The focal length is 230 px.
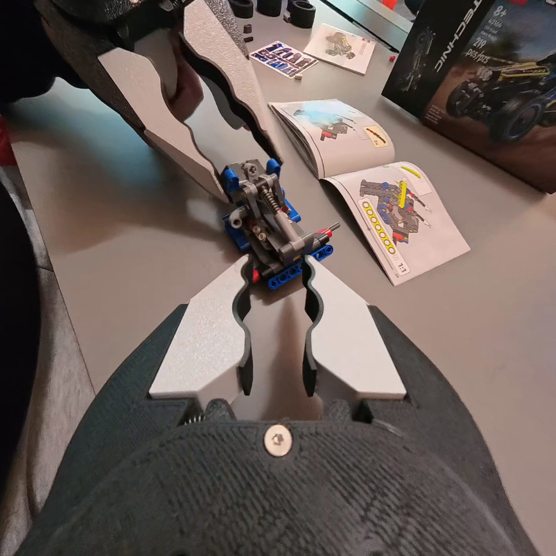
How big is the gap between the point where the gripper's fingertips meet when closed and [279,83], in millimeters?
301

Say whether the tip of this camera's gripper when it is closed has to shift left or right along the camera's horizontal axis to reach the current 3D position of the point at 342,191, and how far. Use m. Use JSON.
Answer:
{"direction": "right", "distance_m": 0.061}

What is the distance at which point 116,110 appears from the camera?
13.6cm

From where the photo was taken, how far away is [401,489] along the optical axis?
43mm

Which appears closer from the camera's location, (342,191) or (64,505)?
(64,505)

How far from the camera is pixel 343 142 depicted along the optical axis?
0.251 meters

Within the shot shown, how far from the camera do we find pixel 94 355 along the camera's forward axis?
0.463ft

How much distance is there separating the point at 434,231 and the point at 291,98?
24.8 cm

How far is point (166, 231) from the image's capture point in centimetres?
18.8

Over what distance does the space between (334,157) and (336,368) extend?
238 mm

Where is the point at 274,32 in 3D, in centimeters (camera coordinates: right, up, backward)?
(-0.6, 41.0, -39.0)

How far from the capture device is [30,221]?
207mm

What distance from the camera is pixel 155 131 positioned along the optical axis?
0.469 ft

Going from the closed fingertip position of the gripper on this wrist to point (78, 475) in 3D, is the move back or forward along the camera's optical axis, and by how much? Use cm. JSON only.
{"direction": "back", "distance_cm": 10.5}

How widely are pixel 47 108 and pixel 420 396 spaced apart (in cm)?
36.9

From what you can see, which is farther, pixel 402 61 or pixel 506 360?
pixel 402 61

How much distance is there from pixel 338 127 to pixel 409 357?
0.889 feet

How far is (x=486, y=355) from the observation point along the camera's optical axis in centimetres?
18.2

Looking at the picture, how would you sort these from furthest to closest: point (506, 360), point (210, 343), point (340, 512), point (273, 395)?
point (506, 360) → point (273, 395) → point (210, 343) → point (340, 512)

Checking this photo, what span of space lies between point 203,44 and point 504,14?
0.306m

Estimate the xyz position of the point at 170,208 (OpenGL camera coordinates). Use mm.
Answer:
(-92, 60, -199)

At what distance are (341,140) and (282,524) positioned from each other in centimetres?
29.3

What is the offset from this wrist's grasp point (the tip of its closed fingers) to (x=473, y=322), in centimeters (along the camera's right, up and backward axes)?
(16.3, -5.1, -4.1)

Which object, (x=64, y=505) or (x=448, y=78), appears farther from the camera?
(x=448, y=78)

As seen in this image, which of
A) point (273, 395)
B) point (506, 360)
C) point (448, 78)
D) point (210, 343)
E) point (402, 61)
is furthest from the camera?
point (402, 61)

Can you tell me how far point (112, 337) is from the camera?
14.7 centimetres

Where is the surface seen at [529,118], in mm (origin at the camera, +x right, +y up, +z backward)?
(282, 179, -262)
